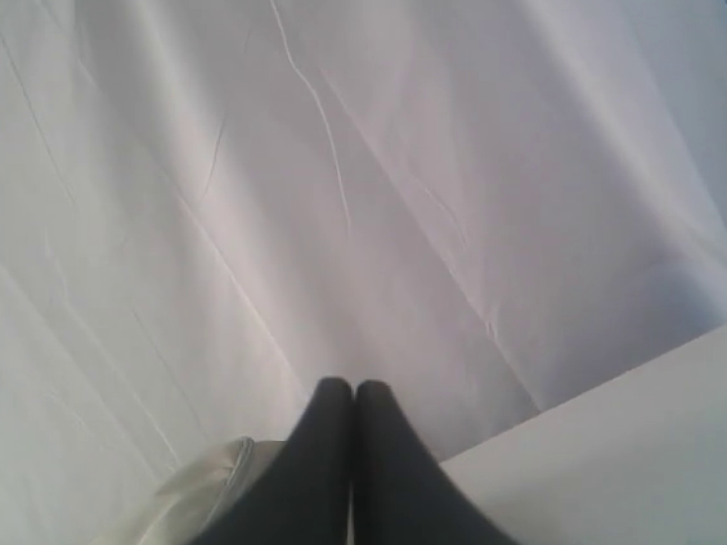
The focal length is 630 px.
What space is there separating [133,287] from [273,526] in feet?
2.72

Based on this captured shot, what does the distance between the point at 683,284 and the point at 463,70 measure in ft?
1.21

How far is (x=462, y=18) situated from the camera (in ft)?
2.46

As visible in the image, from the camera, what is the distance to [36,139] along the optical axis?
0.83 meters

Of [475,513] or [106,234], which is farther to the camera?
[106,234]

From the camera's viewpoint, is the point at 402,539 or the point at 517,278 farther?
the point at 517,278

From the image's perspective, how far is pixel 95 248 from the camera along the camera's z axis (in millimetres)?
841

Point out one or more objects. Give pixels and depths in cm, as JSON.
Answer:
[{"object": "duffel bag", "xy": [189, 510], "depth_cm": 41.1}, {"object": "table", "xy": [638, 481], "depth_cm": 53.3}]

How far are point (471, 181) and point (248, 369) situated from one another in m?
0.38

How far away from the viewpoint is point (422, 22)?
29.74 inches

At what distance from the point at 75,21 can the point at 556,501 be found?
0.79 meters

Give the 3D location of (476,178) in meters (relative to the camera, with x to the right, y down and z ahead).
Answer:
(0.139, -0.116, 0.777)

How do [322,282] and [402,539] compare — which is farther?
[322,282]

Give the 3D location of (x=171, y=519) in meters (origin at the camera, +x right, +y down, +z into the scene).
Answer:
(-0.123, 0.158, 0.409)

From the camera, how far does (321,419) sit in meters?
0.10

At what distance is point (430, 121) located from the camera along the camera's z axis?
2.536 feet

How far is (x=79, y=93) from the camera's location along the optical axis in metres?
0.82

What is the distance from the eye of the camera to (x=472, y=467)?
715mm
